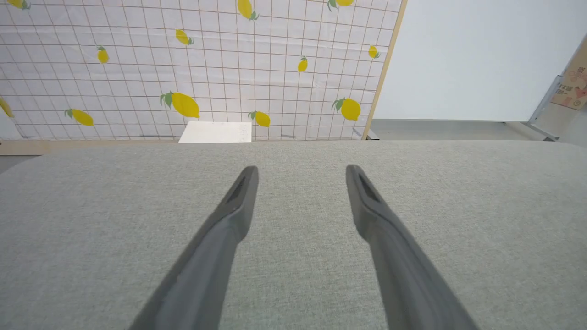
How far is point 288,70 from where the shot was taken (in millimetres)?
740

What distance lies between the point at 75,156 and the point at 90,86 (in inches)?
22.19

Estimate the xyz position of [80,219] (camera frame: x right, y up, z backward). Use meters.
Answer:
(-0.195, -0.058, -0.199)

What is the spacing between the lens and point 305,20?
0.662 meters

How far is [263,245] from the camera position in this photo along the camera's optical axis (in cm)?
18.8

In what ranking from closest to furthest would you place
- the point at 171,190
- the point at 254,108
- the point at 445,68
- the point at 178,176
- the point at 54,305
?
the point at 54,305 → the point at 171,190 → the point at 178,176 → the point at 254,108 → the point at 445,68

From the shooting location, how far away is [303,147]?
33.0 cm

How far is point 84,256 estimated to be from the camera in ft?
0.558

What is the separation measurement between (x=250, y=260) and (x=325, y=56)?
70.2cm

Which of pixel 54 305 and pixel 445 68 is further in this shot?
pixel 445 68

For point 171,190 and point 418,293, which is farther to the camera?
point 171,190

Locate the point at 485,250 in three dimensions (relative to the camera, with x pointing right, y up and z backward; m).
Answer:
(0.177, -0.086, -0.198)

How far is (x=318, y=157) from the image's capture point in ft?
1.016

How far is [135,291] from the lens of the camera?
152mm

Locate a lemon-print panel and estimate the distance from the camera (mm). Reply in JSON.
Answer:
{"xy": [207, 68], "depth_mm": 700}

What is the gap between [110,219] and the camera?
0.658 ft

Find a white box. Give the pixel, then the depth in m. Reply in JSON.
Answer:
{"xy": [215, 131], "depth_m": 0.761}

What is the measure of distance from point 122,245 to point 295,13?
2.277ft

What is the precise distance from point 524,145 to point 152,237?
606 millimetres
